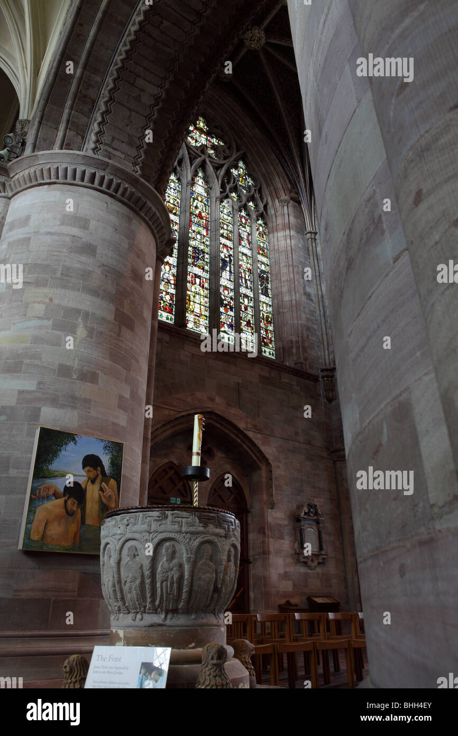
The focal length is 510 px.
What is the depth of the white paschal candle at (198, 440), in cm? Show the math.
Edge pixels: (199, 413), (195, 466)
Actual size ≈ 33.8 cm
Size in pixels = √((199 − 195)² + (466 − 413)²) = 53 px
Distance = focal length × actual size ÷ size in pixels = 510 × 33.8 ÷ 53 = 325.2 cm
